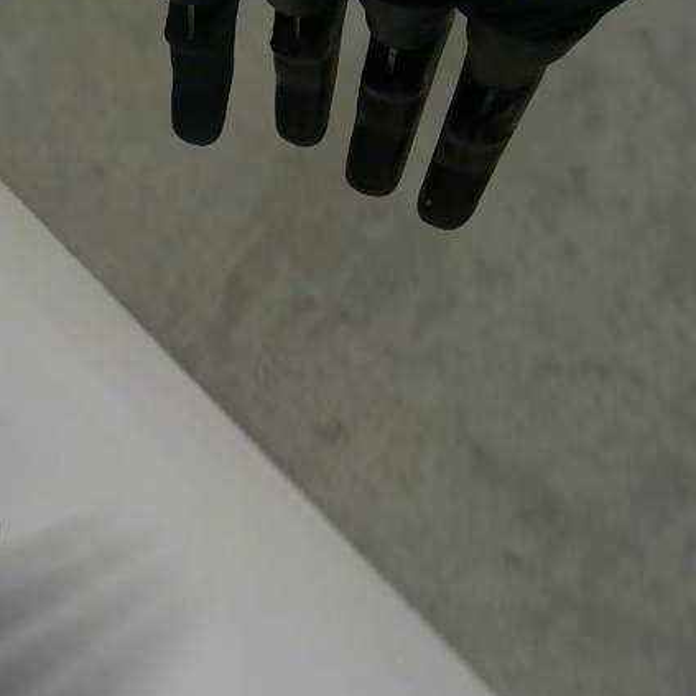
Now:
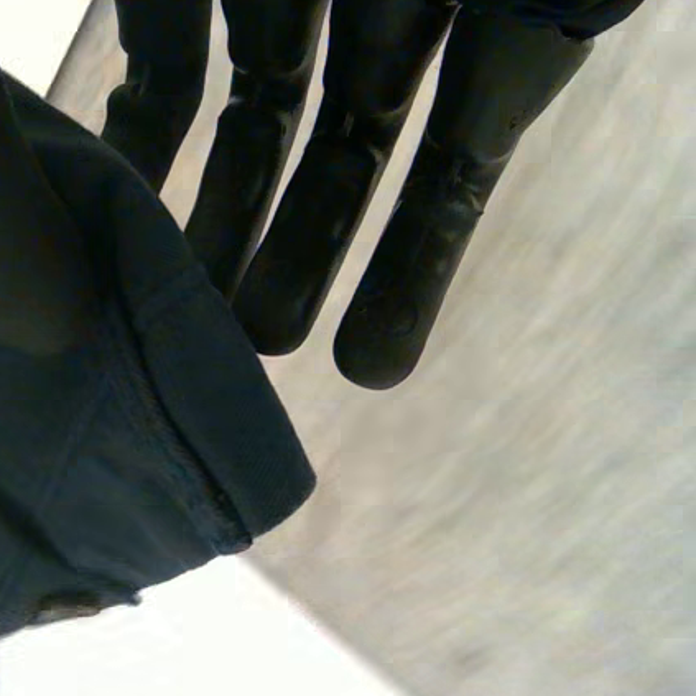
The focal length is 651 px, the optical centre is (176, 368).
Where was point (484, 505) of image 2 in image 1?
[372, 305]
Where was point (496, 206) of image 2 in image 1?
hidden
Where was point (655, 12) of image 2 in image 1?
out of view
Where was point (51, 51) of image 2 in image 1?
out of view
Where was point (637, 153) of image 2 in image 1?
out of view
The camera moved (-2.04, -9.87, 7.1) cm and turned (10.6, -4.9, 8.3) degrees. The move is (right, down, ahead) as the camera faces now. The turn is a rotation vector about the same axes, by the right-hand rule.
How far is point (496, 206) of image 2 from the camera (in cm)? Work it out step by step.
In image 1: hidden, so can't triangulate
Depth ≈ 59.1 cm
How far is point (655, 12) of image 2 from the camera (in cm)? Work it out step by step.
In image 1: out of view, so can't triangulate
Depth ≈ 54.2 cm
